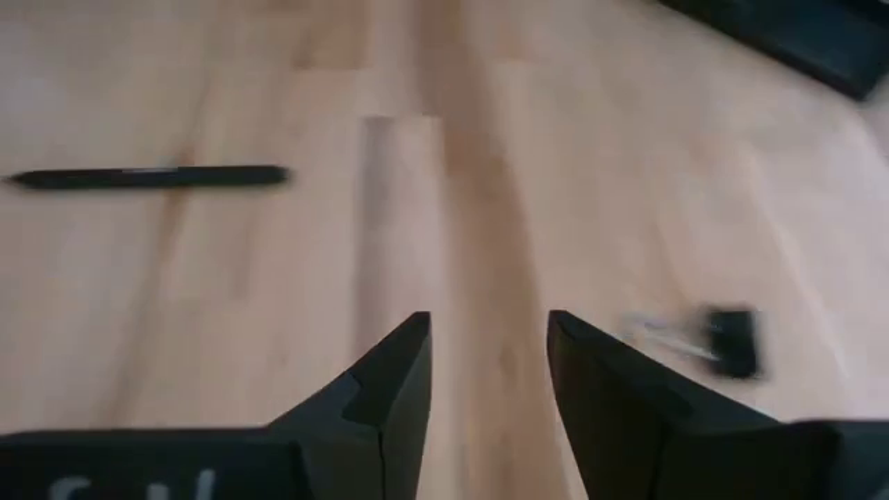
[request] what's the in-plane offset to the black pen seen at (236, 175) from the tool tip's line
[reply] 12.1 centimetres left, then 1.1 centimetres up.
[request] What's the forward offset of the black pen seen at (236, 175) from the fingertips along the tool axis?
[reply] 13.3 centimetres.
